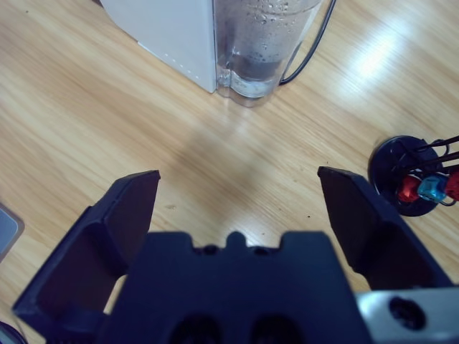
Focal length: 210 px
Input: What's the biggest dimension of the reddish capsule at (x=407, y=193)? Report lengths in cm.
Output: That's around 3.3 cm.
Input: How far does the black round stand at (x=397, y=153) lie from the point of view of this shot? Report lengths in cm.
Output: Maybe 28.8 cm.
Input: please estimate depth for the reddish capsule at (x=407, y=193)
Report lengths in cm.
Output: The reddish capsule at (x=407, y=193) sits about 25.5 cm away.
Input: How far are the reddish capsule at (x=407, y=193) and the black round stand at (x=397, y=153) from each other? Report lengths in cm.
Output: Just about 6.4 cm.
